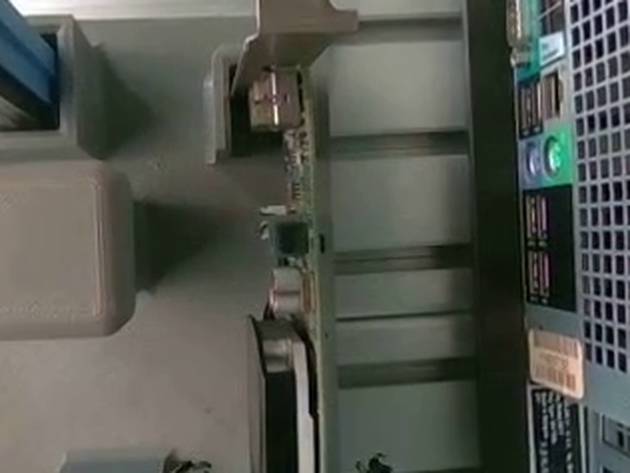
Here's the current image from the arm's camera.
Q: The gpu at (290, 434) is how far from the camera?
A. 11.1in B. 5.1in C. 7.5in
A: C
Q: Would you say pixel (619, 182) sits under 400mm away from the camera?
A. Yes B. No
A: A
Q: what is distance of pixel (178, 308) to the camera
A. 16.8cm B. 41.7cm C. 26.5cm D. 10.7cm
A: C
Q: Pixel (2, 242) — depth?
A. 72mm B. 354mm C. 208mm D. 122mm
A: D
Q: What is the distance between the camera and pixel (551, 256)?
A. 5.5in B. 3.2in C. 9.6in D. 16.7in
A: C
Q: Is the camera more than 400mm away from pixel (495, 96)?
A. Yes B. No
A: B
